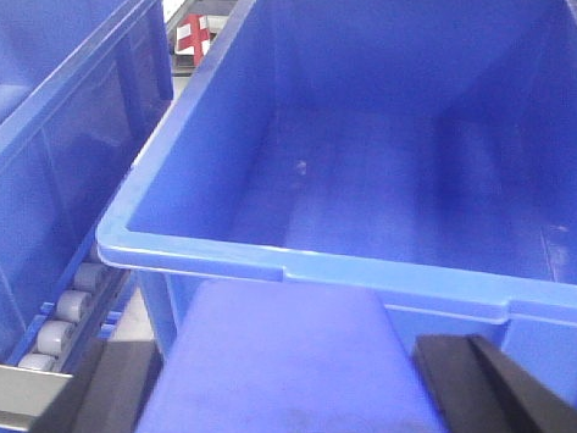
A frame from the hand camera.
<question>point x=321, y=187 further than 1.2 m from cam</question>
<answer>no</answer>
<question>If you measured from the camera, how much farther would point x=106, y=132 be than point x=298, y=417?</question>
<answer>roughly 0.545 m</answer>
<question>Please report the distance between the lens and point x=182, y=3.</question>
<answer>roughly 1.011 m</answer>
<question>If you measured from the camera, would point x=488, y=389 or point x=559, y=62 be closer?</question>
<answer>point x=488, y=389</answer>
<question>What's the distance to point x=318, y=198 from the camera position?</question>
<answer>roughly 0.643 m</answer>
<question>What's the 3D distance point x=488, y=389 to point x=182, y=3?</question>
<answer>roughly 1.015 m</answer>
